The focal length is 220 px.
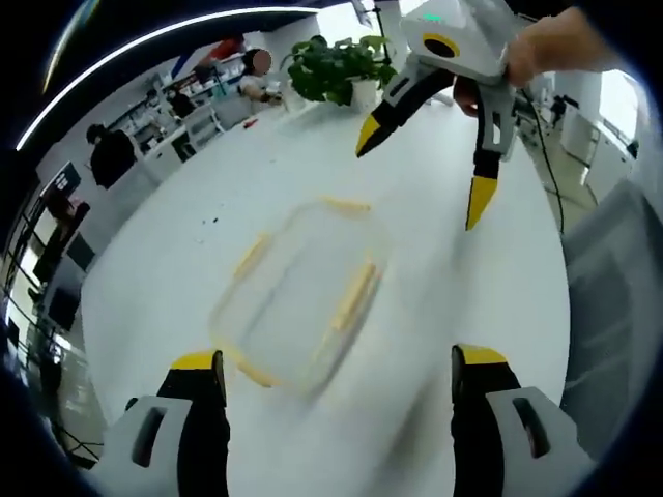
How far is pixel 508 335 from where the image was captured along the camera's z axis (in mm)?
164

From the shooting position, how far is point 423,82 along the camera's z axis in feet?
0.490

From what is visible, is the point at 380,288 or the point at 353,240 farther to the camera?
the point at 353,240

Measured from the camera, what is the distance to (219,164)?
577 mm

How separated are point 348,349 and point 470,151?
45.6 cm

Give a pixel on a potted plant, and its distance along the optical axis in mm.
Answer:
(337, 67), 461 mm

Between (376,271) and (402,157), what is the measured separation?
0.264 metres

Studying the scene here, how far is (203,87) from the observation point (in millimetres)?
2970

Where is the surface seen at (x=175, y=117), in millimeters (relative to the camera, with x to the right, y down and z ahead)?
(-2585, -2113, 2318)

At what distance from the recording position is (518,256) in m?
0.216

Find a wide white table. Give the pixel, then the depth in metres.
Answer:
[186, 259], 0.322 metres

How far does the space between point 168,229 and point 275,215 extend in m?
0.304

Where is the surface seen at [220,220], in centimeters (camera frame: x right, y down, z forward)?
(-22.0, -5.6, 37.1)

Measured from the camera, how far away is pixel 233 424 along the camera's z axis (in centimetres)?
15.5

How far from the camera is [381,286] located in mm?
234

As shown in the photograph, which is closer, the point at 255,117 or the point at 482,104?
the point at 482,104

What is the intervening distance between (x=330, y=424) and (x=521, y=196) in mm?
433

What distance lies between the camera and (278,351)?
0.670 ft

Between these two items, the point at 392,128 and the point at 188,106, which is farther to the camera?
the point at 188,106
